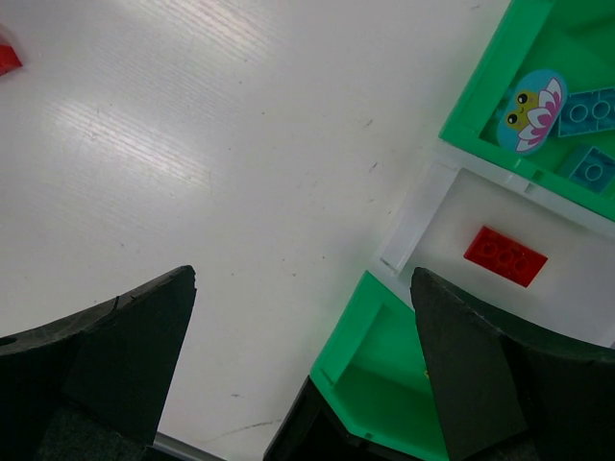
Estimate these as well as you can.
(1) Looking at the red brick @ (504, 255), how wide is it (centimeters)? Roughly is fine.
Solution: 3
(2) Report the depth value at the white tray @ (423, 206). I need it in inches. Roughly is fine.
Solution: 11
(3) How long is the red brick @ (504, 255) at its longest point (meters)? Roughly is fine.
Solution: 0.06
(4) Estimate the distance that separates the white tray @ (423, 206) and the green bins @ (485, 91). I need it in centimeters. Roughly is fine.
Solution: 9
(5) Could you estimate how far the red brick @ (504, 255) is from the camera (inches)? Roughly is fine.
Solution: 13
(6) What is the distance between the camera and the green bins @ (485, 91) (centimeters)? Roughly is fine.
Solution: 27
